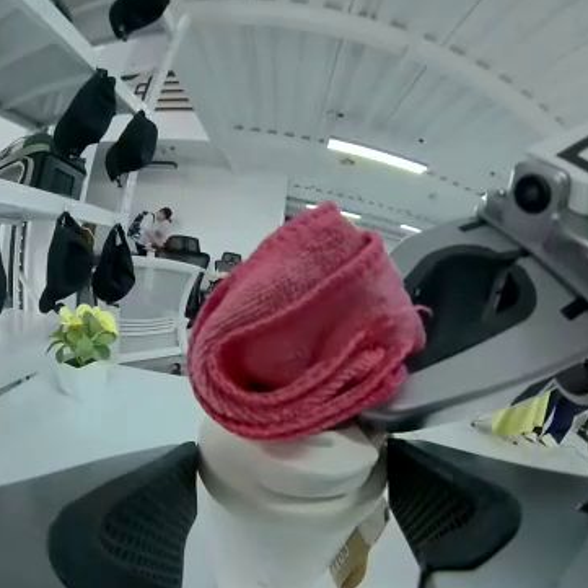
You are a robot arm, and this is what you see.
> The cloth at (303,341) width?
8.3 cm
> depth from camera for the cloth at (303,341)
8.2 cm
> how far apart the cloth at (303,341) and the small potted yellow plant at (82,344)
39.8 cm
